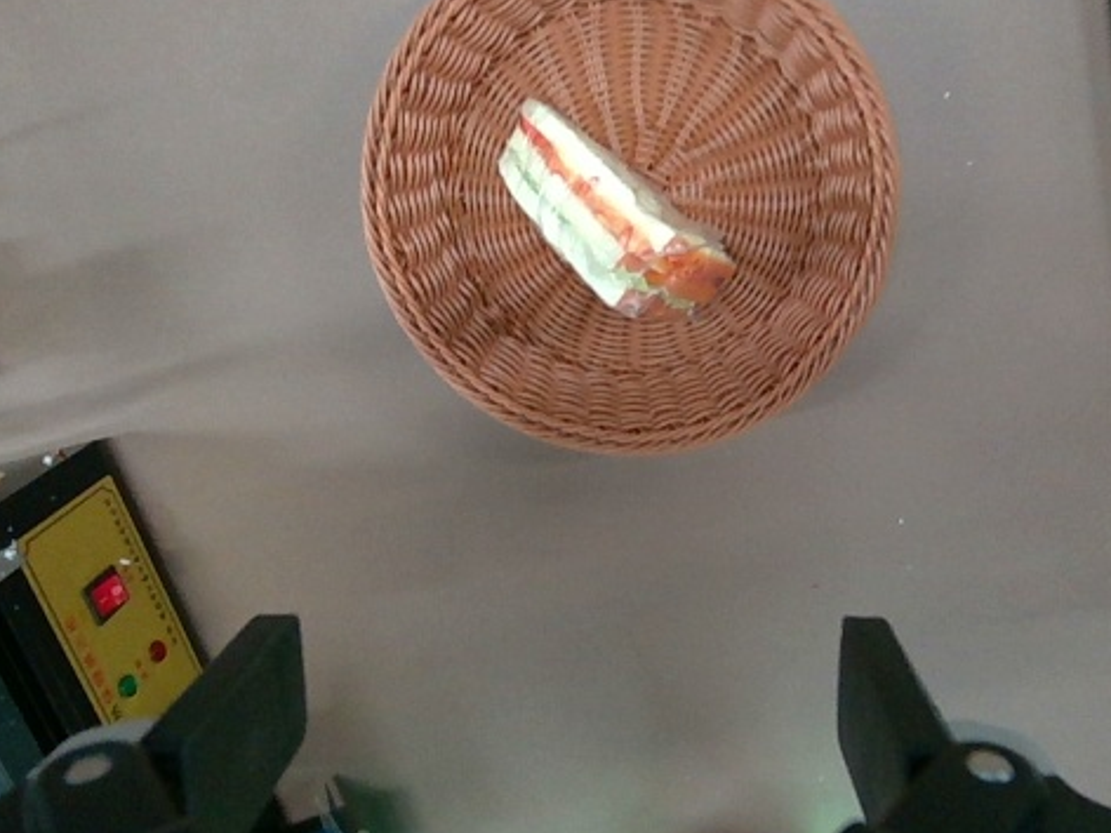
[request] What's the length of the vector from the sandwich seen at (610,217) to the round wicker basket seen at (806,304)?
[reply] approx. 149 mm
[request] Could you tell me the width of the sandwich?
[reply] approx. 56 mm
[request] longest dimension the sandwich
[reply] approx. 143 mm
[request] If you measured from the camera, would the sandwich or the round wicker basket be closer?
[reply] the sandwich
